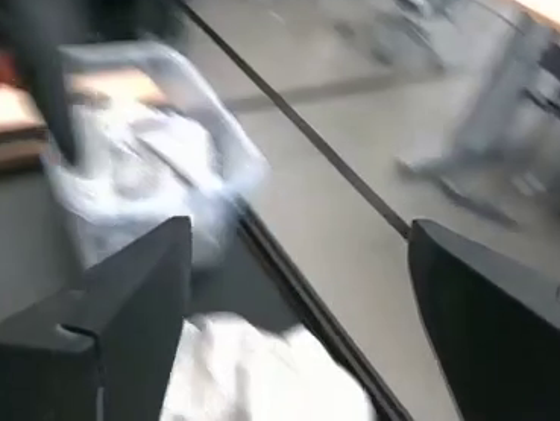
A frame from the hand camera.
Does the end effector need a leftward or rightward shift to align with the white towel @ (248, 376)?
left

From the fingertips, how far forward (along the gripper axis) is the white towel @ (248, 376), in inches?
9.0 inches

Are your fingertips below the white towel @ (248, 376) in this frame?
no

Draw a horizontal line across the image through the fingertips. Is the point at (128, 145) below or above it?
above

